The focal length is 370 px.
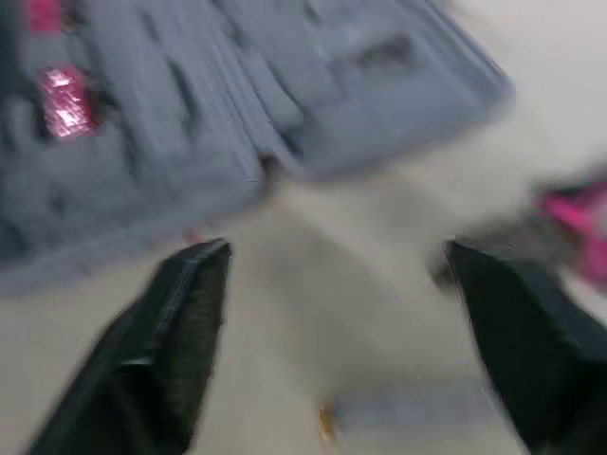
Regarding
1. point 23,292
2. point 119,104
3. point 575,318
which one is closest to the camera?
point 575,318

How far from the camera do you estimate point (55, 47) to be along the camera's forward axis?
0.636 feet

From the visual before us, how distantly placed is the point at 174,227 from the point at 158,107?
66 millimetres

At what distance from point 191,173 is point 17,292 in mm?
81

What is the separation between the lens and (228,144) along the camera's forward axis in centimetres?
17.2

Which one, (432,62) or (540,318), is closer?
(540,318)

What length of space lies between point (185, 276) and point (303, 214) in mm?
97

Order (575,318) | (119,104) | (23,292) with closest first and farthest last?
1. (575,318)
2. (23,292)
3. (119,104)

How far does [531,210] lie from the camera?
0.165m

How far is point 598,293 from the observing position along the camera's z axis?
0.144 meters

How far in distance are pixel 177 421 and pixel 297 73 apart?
170 mm

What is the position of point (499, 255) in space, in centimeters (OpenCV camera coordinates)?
(4.2, 0.5, 7.8)

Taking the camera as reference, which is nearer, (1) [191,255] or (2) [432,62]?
(1) [191,255]

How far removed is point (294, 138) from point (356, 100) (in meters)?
0.039

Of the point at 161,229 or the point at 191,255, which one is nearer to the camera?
the point at 191,255

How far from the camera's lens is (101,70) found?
0.624 ft

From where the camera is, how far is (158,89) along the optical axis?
185 millimetres

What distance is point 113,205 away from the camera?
15.8 centimetres

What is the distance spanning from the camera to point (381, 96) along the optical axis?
18.7 cm

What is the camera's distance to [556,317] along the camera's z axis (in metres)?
0.061

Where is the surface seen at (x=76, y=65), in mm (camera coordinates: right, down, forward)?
(-116, -84, 190)

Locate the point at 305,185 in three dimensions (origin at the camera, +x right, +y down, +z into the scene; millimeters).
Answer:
(1, -20, 169)

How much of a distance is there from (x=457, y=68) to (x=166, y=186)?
0.163 m
